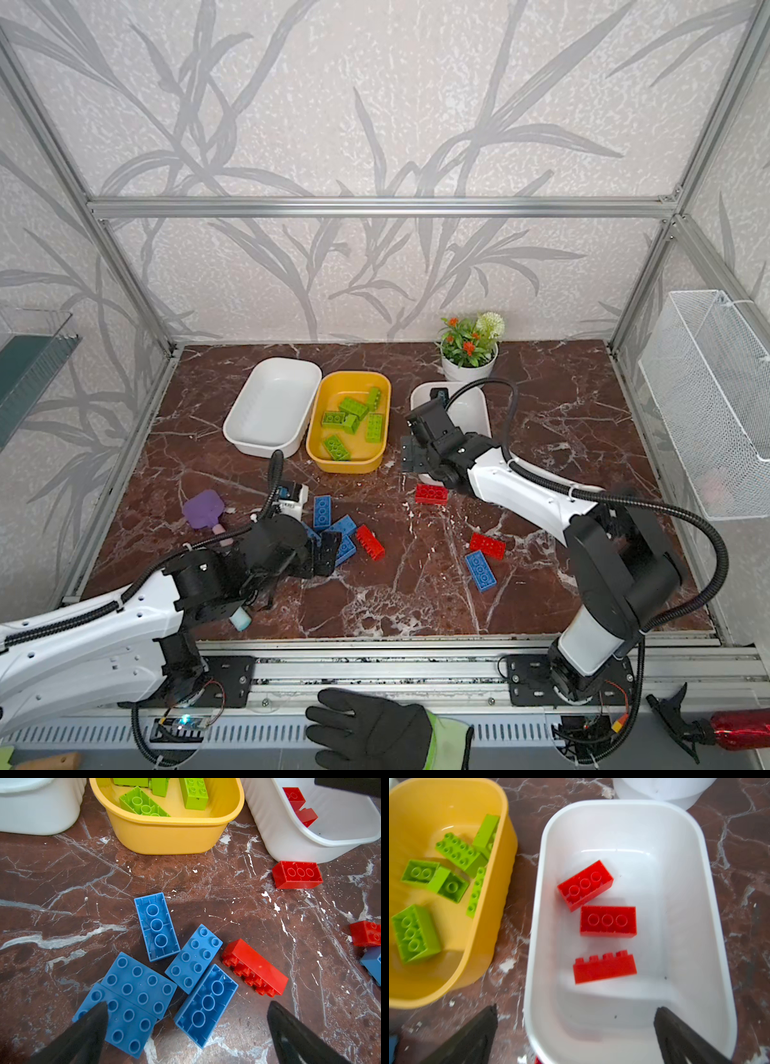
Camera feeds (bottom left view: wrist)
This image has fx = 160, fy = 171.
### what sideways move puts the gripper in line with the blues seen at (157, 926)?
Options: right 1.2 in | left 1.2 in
left 1.2 in

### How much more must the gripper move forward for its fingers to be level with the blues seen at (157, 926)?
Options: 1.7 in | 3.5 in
3.5 in

